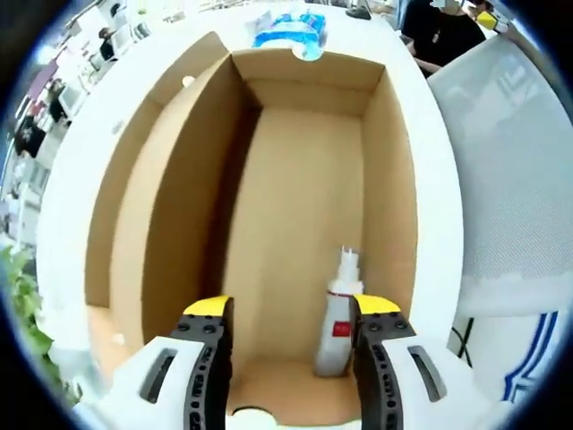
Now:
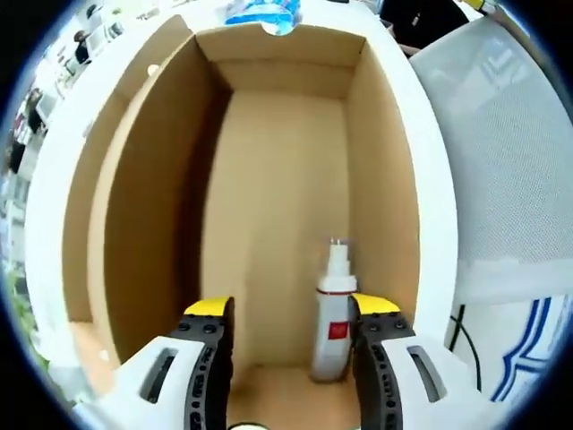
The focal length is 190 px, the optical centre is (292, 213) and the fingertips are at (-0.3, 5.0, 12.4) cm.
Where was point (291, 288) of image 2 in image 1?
[304, 289]
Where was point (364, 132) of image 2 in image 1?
[378, 152]
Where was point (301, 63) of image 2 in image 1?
[325, 85]
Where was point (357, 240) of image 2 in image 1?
[367, 250]
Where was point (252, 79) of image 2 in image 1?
[280, 97]
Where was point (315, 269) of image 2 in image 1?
[327, 273]
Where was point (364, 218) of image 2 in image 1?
[374, 230]
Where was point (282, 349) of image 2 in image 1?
[290, 345]
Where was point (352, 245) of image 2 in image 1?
[362, 255]
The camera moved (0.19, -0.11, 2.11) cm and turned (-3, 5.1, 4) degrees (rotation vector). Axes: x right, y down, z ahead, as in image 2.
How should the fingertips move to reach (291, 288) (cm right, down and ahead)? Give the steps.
Match in image 1: (304, 289)
Lens distortion: small
With the camera's turn undone = (304, 289) rotated by (3, -5.1, -4) degrees = (292, 277)
Parallax in y = 277 - 288 = -11 px
Pixels from centre = 277 - 213 = 64 px
Depth = (focal length × move down - pixels from centre × move ahead) / parallax = (190 × (-0.11) - 64 × 2.11) / (-11) = (-20.9 - 135.04) / (-11) = -155.94 / (-11) = 14.2 cm
Right of the camera ≈ -0.1 cm
Down from the camera ≈ 5.9 cm
From the fingertips = (right, down, depth) - fingertips = (-0.1, 5.9, 14.2) - (-0.3, 5.0, 12.4) = (0.2, 0.9, 1.8) cm
If I closed now, would that point be between the fingertips? no
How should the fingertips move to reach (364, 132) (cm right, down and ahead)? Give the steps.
Match in image 1: (378, 152)
Lens distortion: too large to triangulate
Estimated depth ≈ 13.1 cm
Right of the camera ≈ 5.6 cm
Down from the camera ≈ -6.3 cm
From the fingertips = (right, down, depth) - fingertips = (5.6, -6.3, 13.1) - (-0.3, 5.0, 12.4) = (5.9, -11.3, 0.7) cm
If I closed now, would that point be between the fingertips? no
